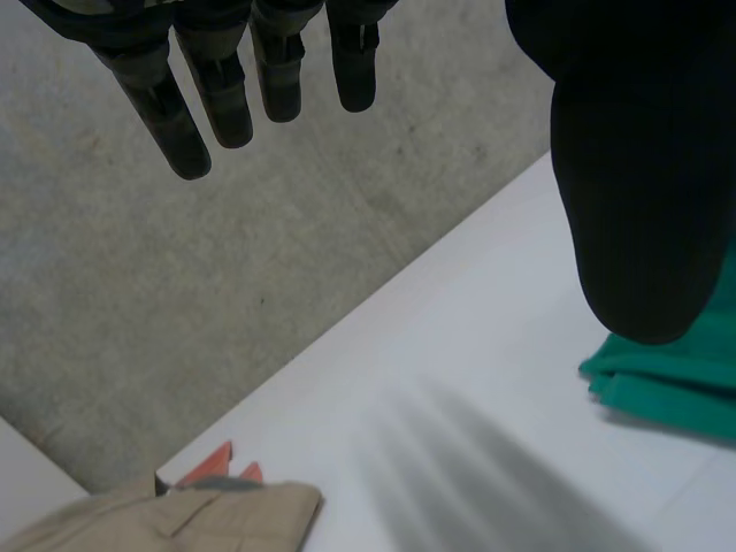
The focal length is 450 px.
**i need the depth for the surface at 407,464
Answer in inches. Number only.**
12.5

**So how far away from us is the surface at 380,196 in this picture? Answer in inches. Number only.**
27.7

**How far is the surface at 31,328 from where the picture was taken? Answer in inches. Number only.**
23.6

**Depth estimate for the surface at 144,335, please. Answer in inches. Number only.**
25.1

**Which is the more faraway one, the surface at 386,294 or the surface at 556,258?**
surface at 386,294

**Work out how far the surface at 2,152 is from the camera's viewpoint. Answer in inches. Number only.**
22.3

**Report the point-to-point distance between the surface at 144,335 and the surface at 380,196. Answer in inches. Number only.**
15.8

